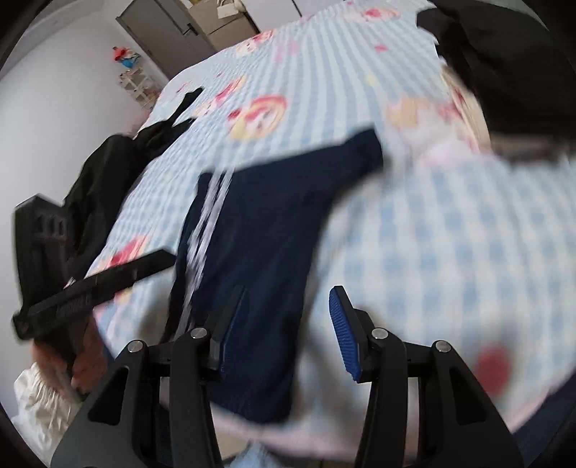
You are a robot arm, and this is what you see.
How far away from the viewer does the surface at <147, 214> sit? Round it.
0.36 meters.
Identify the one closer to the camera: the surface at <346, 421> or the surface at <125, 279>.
The surface at <346, 421>.
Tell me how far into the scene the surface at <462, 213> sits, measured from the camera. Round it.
0.13 meters.
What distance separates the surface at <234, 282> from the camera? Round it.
0.19 meters.
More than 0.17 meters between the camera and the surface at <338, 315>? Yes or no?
No.
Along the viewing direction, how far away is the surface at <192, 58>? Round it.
1.85 meters.
